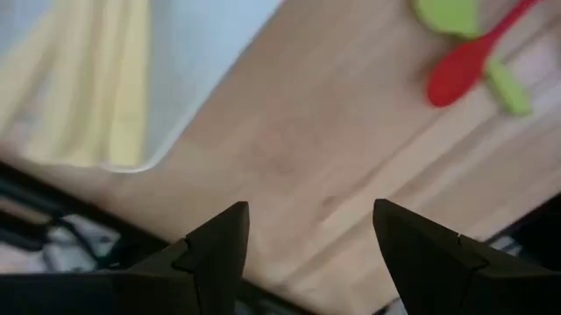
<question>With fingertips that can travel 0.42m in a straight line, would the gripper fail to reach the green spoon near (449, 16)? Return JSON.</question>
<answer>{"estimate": false}</answer>
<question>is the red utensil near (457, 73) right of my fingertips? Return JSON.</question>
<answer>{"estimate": true}</answer>
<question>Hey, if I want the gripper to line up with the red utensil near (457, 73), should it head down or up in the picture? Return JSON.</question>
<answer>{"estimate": "up"}</answer>
